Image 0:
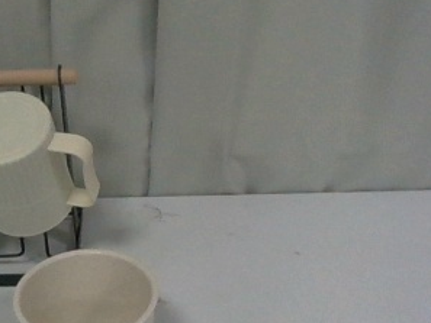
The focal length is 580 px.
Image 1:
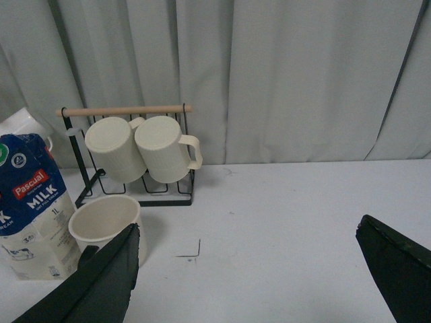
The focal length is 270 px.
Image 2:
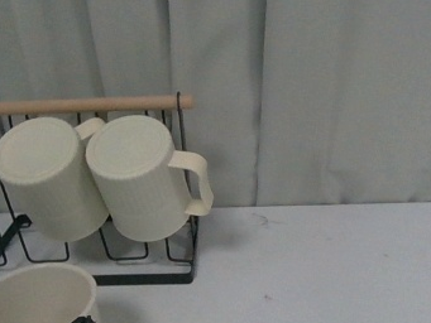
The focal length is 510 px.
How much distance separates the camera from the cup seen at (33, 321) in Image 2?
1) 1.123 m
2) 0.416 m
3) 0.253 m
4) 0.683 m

2)

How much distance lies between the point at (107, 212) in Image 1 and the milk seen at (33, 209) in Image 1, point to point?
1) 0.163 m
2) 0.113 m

2)

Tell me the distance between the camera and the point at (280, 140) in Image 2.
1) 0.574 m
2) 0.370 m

1)

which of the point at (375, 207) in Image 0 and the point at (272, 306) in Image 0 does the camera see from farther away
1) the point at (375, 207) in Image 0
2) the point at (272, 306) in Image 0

1)

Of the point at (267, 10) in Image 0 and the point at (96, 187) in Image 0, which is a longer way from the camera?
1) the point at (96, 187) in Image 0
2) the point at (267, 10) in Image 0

2)

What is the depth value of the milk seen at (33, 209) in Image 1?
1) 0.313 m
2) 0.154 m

1)

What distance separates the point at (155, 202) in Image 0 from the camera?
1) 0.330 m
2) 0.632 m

2)

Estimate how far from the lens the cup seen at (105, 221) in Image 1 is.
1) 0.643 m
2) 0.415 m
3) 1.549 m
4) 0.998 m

2)

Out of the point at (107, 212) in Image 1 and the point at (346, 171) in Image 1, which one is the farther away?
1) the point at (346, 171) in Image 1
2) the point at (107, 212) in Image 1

1)

